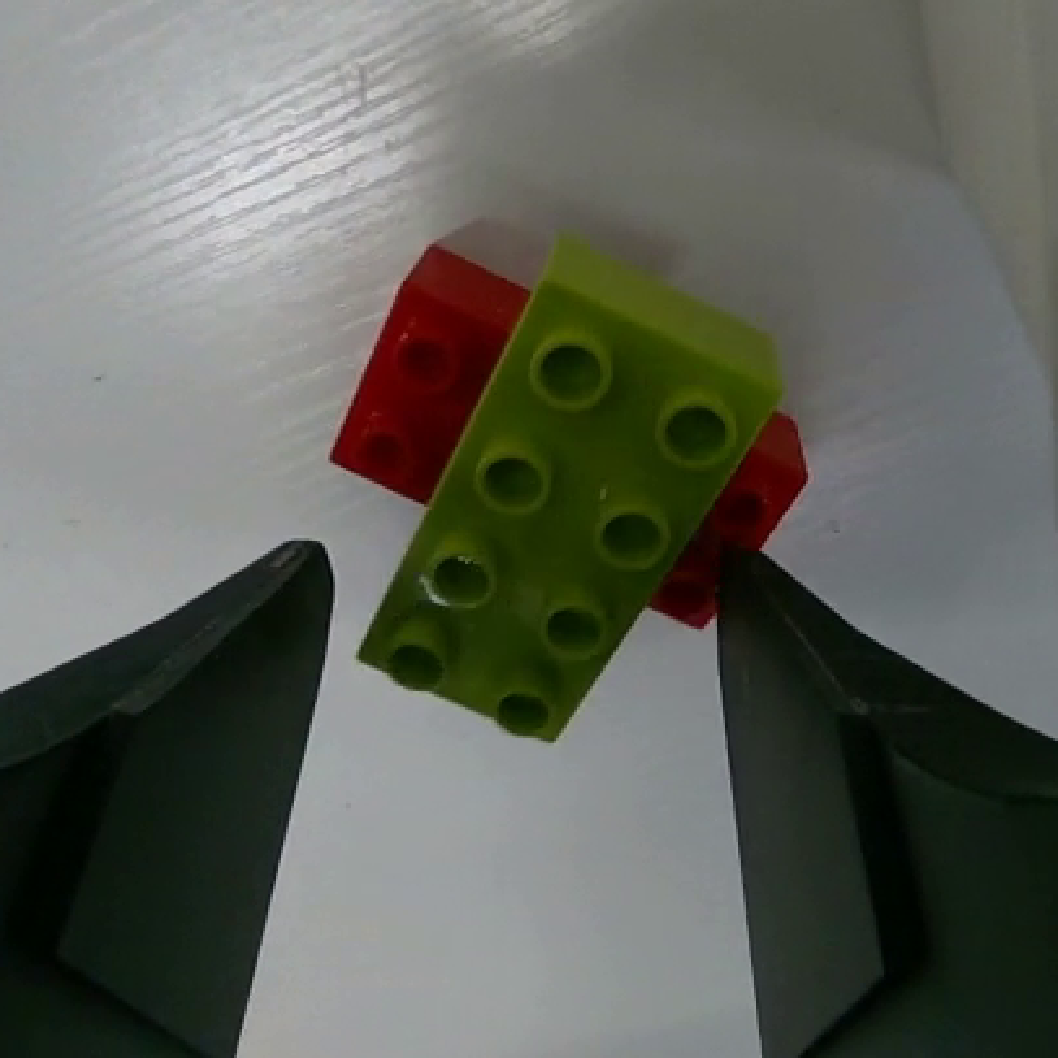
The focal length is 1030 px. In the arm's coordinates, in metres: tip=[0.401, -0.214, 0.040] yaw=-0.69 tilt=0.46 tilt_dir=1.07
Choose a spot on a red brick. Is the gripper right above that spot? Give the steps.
Red brick: pixel (414, 383)
Where the gripper would land: (507, 570)
Offset right in the image ≈ -0.012 m
Offset up in the image ≈ 0.028 m
Image right, in the arm's axes = (cos(yaw), sin(yaw)) = (cos(-0.69), sin(-0.69)) = (0.771, -0.637)
Image up, in the arm's axes = (-sin(yaw), cos(yaw)) = (0.637, 0.771)
Move = offset right · image right + offset up · image up = -0.012 · (0.771, -0.637) + 0.028 · (0.637, 0.771) = (0.009, 0.029) m
New position = tip + move = (0.401, -0.214) + (0.009, 0.029) = (0.410, -0.185) m
Length of the move = √(0.009² + 0.029²) = 0.030 m
Lined up (within 0.02 m)? 0.030 ≥ 0.02, so no
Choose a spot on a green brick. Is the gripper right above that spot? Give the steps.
Green brick: pixel (583, 487)
Where the gripper would land: (507, 570)
Offset right in the image ≈ 0.012 m
Offset up in the image ≈ 0.022 m
Image right, in the arm's axes = (cos(yaw), sin(yaw)) = (cos(-0.69), sin(-0.69)) = (0.771, -0.637)
Image up, in the arm's axes = (-sin(yaw), cos(yaw)) = (0.637, 0.771)
Move = offset right · image right + offset up · image up = 0.012 · (0.771, -0.637) + 0.022 · (0.637, 0.771) = (0.023, 0.009) m
New position = tip + move = (0.401, -0.214) + (0.023, 0.009) = (0.424, -0.205) m
Length of the move = √(0.023² + 0.009²) = 0.025 m
Lined up (within 0.02 m)? 0.025 ≥ 0.02, so no
